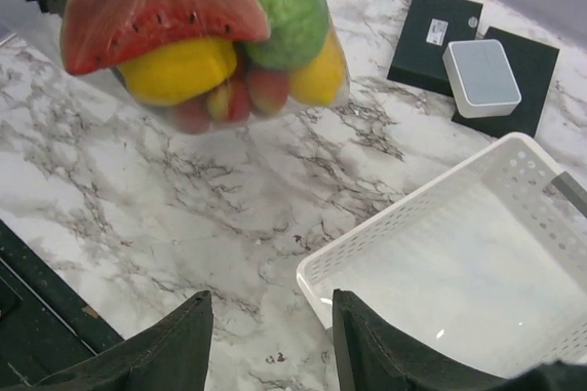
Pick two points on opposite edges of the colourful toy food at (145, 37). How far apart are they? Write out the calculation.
Physical size ~ 14.3 cm
Endpoints: (61, 37), (269, 37)
Size in pixels = 269 - 61 = 208 px
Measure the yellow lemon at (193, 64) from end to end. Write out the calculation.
Physical size ~ 8.6 cm
Endpoints: (130, 92), (233, 48)
Size in pixels = sqrt((233 - 130)**2 + (92 - 48)**2) = 112 px
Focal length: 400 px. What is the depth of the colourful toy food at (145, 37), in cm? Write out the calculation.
Distance = focal length * physical size / size in pixels = 400 * 14.3 / 208 = 27.5 cm
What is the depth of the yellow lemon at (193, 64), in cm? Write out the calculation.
Distance = focal length * physical size / size in pixels = 400 * 8.6 / 112 = 30.7 cm
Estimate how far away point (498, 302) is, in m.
0.440
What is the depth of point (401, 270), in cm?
45.3
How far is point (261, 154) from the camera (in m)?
0.508
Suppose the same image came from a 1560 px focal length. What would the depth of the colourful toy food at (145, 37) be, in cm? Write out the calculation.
Distance = focal length * physical size / size in pixels = 1560 * 14.3 / 208 = 107.2 cm
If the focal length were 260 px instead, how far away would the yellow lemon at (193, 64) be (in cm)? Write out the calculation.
Distance = focal length * physical size / size in pixels = 260 * 8.6 / 112 = 20.0 cm
